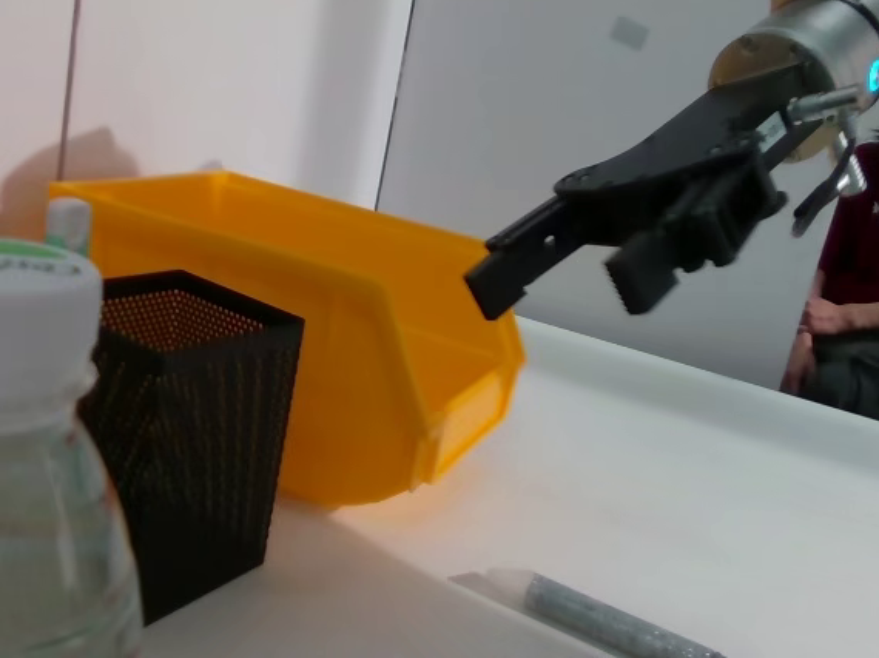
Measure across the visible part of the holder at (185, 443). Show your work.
Actual size ~ 13.4 cm
Edges: (147, 623), (207, 280)
Apparent size = sqrt((207 - 147)**2 + (623 - 280)**2) = 348 px
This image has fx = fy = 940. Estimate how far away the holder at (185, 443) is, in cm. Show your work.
Depth = focal length * actual size / apparent size = 940 * 13.4 / 348 = 36.2 cm
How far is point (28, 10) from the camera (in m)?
0.463
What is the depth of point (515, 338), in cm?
53.0
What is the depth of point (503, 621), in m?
0.389
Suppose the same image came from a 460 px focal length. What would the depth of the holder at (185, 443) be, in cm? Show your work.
Depth = focal length * actual size / apparent size = 460 * 13.4 / 348 = 17.7 cm
